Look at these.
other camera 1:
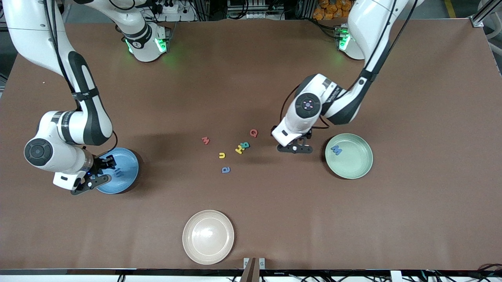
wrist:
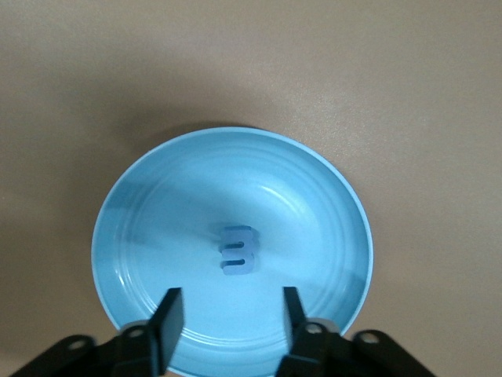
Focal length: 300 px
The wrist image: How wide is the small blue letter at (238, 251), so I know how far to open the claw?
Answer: 0.03 m
